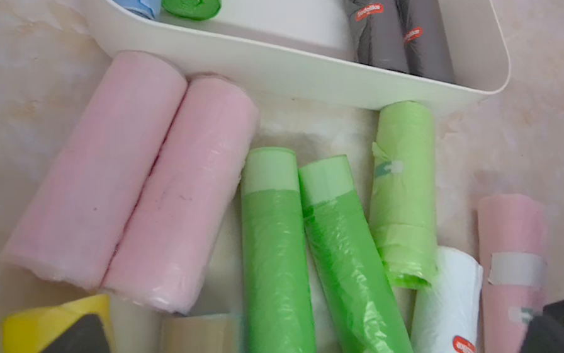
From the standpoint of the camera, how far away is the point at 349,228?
294mm

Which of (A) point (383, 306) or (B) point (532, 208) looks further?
(B) point (532, 208)

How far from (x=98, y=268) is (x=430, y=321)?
216mm

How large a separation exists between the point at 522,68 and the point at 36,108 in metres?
0.521

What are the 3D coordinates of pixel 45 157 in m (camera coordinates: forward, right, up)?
(0.273, -0.144, 0.014)

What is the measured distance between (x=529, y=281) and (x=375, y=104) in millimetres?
175

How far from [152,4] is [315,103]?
0.153 m

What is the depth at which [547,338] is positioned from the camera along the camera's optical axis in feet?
0.293

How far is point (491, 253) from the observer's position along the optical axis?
338 millimetres

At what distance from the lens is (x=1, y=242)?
0.836 feet

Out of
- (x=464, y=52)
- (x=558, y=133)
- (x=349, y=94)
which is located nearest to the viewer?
(x=349, y=94)

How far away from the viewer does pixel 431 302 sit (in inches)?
12.37

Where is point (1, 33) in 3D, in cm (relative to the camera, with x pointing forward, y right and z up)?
(28.0, -18.3, 9.0)

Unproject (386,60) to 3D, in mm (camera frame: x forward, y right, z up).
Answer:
(344, 89, 93)

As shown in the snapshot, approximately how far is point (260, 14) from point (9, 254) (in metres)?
0.244

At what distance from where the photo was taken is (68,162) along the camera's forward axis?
0.238 meters

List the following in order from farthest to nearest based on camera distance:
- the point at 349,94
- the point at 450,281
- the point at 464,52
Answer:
the point at 464,52 > the point at 349,94 > the point at 450,281

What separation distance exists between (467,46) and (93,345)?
15.82 inches

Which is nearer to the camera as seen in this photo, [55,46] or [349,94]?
[55,46]

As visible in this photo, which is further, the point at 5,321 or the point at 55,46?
the point at 55,46

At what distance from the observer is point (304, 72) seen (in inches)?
11.77

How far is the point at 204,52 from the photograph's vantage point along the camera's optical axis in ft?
0.879

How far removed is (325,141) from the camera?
35.5 centimetres
